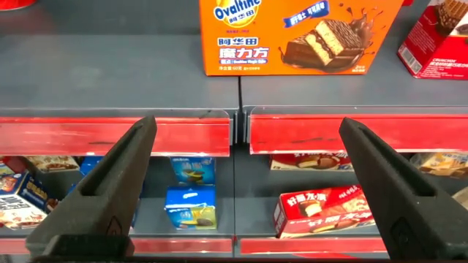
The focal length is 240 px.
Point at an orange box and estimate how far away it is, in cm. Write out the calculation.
Position in the image: (300, 36)
Edges: (201, 37), (383, 37)
Size in the image = 383 - 201 = 182 px
Real size ~ 17.2 cm
Depth = focal length * real size / size in the image = 240 * 17.2 / 182 = 22.7 cm
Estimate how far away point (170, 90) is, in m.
0.246
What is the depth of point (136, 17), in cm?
34.8
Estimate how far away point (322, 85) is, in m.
0.248
